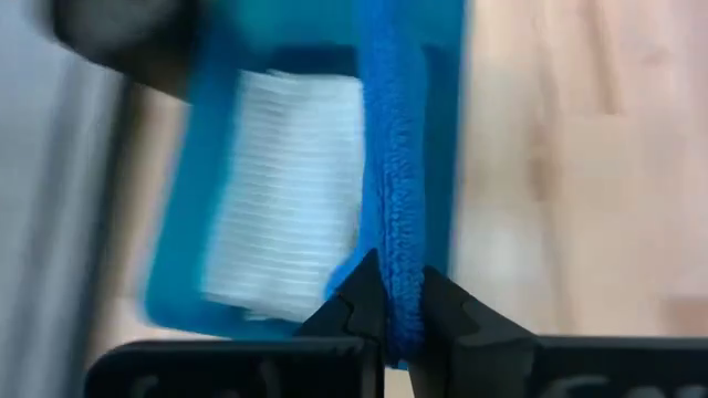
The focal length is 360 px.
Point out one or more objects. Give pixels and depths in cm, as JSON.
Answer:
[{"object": "grey-white towel", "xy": [290, 188], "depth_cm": 25.3}]

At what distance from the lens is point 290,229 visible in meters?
0.24

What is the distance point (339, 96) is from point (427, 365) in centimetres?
21.9

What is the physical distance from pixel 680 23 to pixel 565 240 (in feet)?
0.61

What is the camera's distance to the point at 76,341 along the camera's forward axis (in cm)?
27.7

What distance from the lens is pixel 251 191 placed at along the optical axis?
0.26 meters

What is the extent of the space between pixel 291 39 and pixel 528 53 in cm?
18.8

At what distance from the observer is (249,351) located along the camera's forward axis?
34 millimetres

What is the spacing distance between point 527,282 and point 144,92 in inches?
14.15

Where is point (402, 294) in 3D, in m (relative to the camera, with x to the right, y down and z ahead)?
(0.010, 0.021, 0.080)

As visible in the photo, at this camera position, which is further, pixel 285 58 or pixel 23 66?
pixel 23 66

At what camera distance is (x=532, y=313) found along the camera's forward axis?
9.21 inches

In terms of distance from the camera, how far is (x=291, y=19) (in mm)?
276

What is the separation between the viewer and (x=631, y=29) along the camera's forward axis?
0.27 meters

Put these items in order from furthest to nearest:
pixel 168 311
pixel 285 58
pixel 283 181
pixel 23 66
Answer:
1. pixel 23 66
2. pixel 285 58
3. pixel 283 181
4. pixel 168 311

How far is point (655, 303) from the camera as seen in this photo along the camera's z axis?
0.732 ft

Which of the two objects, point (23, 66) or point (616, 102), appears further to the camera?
point (23, 66)

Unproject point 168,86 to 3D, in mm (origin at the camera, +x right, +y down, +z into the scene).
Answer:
(-160, -99, 303)
